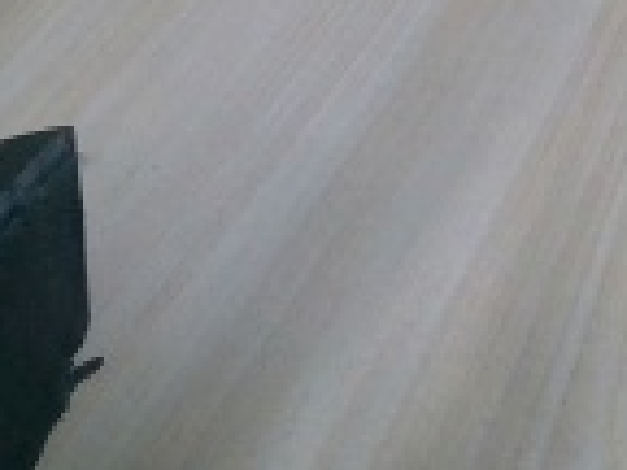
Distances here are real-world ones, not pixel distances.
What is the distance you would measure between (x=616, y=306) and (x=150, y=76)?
9.9cm

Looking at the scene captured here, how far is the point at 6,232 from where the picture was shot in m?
0.080

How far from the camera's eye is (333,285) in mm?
165

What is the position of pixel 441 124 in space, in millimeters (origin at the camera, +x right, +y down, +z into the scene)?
(25, -22, 184)

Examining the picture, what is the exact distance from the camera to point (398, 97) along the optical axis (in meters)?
0.187

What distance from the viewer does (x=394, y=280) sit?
0.543 ft

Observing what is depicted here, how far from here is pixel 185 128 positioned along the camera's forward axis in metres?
0.182

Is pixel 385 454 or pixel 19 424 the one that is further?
pixel 385 454

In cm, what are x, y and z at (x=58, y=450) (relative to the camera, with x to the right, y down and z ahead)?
(-3.9, 3.2, 15.0)

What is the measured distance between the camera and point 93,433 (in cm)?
15.1

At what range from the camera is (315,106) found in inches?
7.31

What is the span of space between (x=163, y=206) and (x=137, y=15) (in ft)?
0.162

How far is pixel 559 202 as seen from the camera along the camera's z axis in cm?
17.4

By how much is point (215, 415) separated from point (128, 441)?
14mm

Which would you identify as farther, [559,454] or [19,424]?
[559,454]

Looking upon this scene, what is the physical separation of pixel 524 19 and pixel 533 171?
0.041 m

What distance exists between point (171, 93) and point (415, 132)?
0.049 meters

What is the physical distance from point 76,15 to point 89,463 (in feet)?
0.316

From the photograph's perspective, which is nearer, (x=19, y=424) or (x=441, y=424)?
(x=19, y=424)

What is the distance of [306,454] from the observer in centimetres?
15.0

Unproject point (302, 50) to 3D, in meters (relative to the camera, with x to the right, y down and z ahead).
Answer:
(-0.002, -0.039, 0.194)
